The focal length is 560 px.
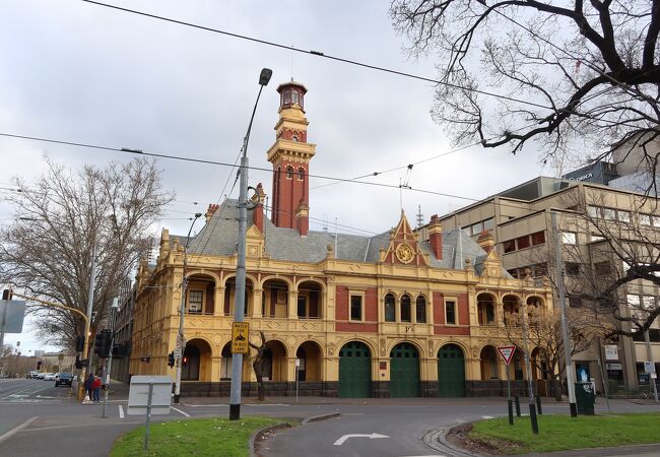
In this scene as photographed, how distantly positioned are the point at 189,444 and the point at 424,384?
3411 cm

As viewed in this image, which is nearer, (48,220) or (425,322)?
(48,220)

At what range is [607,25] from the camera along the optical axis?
363 inches

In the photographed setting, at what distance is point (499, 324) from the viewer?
152 ft

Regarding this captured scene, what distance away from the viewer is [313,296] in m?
44.4

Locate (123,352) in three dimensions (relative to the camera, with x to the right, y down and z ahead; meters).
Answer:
(-8.57, 5.16, 23.20)

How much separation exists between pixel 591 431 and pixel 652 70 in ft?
36.8

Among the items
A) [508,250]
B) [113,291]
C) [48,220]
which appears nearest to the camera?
[48,220]

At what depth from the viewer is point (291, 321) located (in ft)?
133

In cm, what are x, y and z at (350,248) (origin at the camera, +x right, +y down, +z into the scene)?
(180, 172, 4850)

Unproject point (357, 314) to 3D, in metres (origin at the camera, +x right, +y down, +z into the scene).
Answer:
(2.16, 6.65, 43.38)

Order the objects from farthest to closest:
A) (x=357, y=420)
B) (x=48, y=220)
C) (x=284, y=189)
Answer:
(x=284, y=189) → (x=48, y=220) → (x=357, y=420)

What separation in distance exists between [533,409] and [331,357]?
1052 inches

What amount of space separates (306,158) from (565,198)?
23391mm

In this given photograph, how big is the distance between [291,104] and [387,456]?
157ft

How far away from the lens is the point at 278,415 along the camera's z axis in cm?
2302

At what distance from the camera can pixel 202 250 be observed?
40156 millimetres

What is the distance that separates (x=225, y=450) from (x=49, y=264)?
103 ft

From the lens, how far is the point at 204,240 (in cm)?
4156

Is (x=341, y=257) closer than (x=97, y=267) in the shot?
No

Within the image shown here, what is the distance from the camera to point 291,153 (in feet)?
175

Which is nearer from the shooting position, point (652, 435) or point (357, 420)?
point (652, 435)

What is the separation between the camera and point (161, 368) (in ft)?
129
